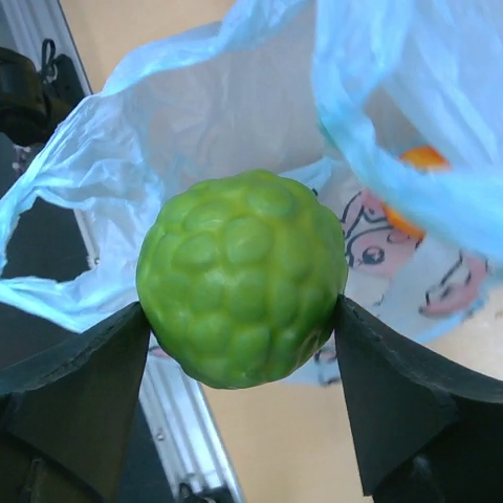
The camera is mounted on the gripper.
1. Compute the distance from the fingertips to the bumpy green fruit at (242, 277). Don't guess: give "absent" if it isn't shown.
33 mm.
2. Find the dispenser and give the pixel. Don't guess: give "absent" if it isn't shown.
absent
